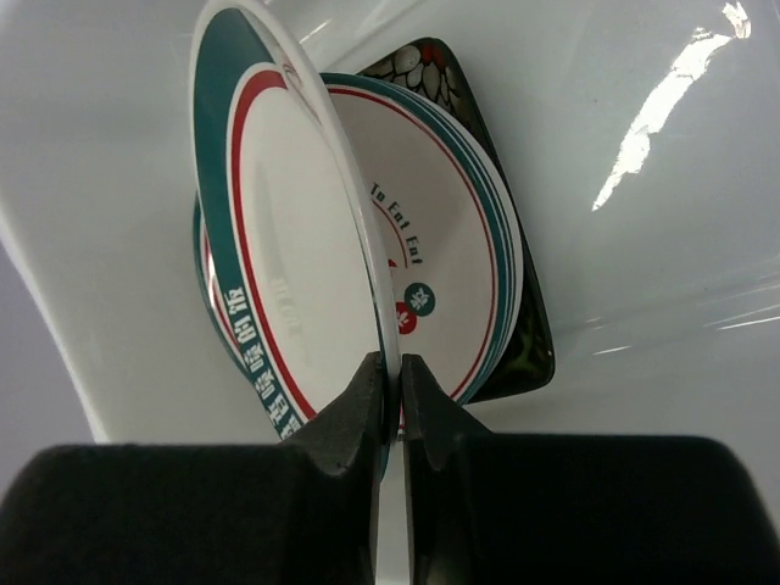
The side-to-side move that centers the gripper on the square black flowered plate located at (423, 66) is 0.7 in right.
As far as I can tell, the square black flowered plate located at (423, 66) is 9.8 in from the camera.
